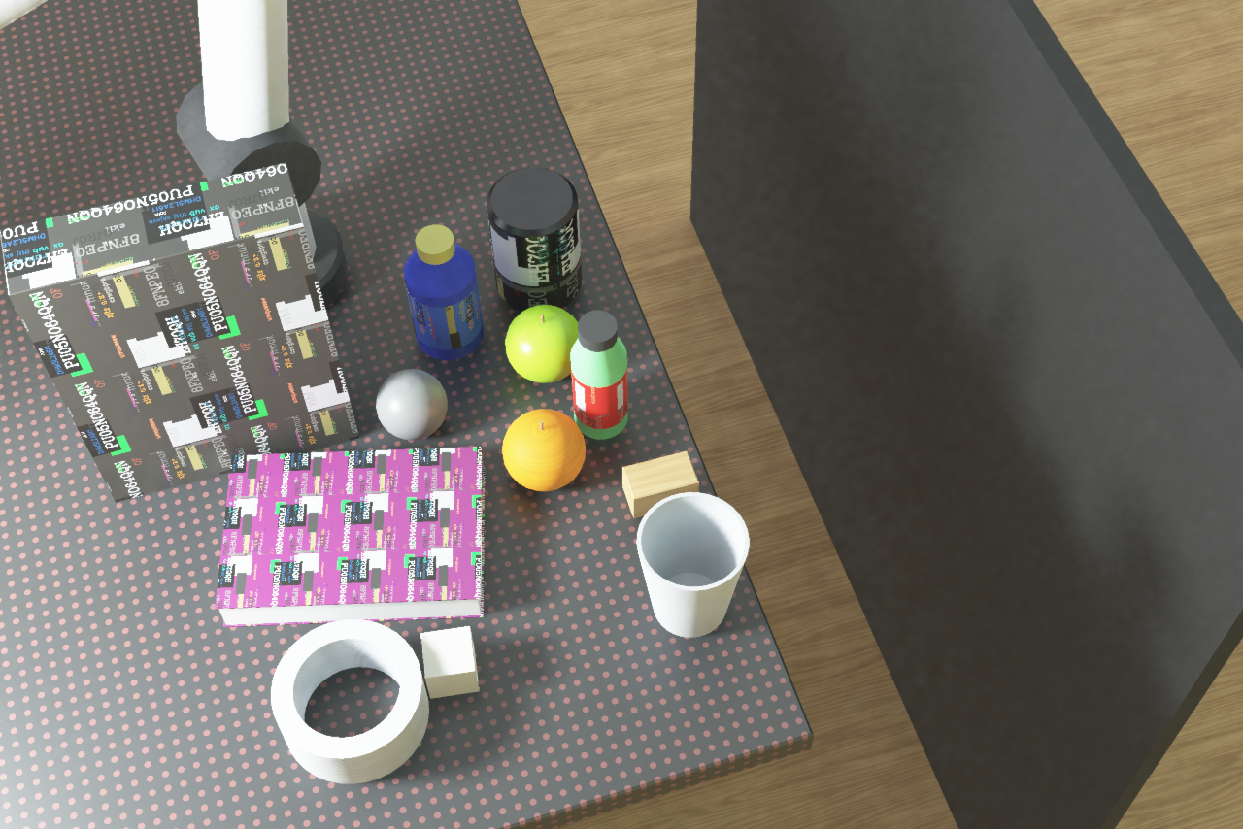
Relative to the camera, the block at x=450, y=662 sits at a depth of 4.0 feet.
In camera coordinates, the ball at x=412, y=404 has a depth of 4.3 feet.
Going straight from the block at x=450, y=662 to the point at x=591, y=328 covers 0.9 feet.
